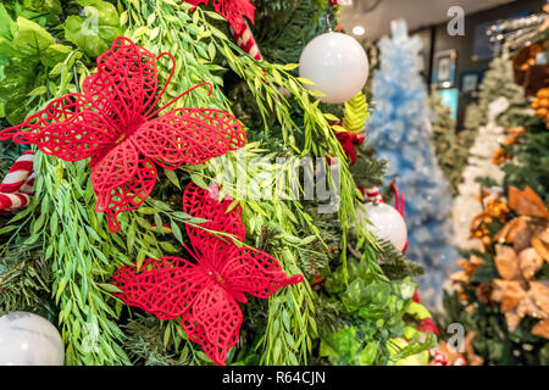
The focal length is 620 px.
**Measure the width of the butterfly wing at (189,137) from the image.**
The physical width of the butterfly wing at (189,137) comes out to 5.1cm.

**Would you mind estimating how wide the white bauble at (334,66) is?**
Width-wise, the white bauble at (334,66) comes in at 8.1cm.

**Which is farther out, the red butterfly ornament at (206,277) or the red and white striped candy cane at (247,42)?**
When the red butterfly ornament at (206,277) and the red and white striped candy cane at (247,42) are compared by camera distance, the farther is the red and white striped candy cane.

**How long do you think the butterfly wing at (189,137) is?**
The length of the butterfly wing at (189,137) is about 9.9cm.

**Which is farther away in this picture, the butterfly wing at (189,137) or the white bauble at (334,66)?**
Of the butterfly wing at (189,137) and the white bauble at (334,66), the more remote from the camera is the white bauble.

